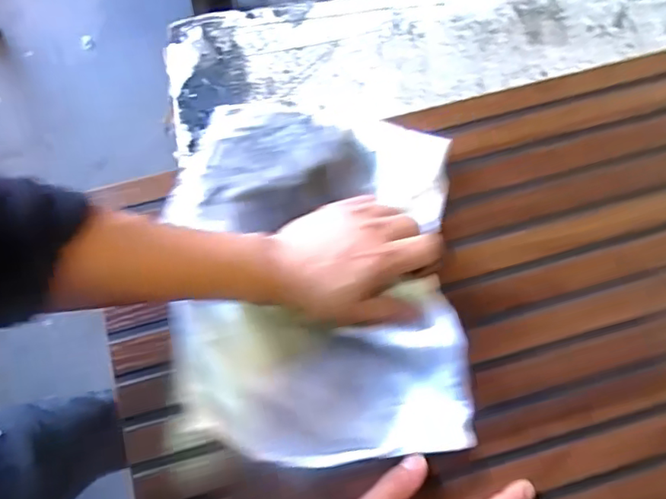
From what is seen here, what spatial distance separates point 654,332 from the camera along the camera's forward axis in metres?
0.425

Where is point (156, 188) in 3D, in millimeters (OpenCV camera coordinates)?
(-143, -50, 456)

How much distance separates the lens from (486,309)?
1.414ft

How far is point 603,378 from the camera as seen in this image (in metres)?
0.418

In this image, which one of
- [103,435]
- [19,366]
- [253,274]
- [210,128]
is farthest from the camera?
[19,366]

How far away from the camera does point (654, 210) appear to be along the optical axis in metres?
0.459

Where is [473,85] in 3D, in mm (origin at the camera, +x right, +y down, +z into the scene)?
(127, -148, 508)

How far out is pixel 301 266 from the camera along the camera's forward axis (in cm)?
38.6

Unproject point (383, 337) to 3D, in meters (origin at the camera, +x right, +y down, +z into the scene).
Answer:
(0.036, 0.063, 0.401)

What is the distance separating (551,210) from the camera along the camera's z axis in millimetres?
455

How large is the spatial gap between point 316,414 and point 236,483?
0.072 meters

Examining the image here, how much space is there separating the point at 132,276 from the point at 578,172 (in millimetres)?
359

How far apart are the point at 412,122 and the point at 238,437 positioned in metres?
0.287

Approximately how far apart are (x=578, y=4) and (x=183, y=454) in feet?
1.738

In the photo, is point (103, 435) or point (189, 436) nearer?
point (189, 436)

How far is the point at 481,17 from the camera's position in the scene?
526mm

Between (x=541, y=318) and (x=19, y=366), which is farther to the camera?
(x=19, y=366)

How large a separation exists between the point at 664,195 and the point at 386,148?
23.2 cm

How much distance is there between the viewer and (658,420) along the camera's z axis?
405 millimetres

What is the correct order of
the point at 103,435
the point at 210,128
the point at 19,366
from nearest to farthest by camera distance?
the point at 210,128, the point at 103,435, the point at 19,366

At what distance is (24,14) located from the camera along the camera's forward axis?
1.589 m

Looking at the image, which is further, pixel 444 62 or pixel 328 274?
pixel 444 62

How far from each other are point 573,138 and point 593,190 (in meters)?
0.050
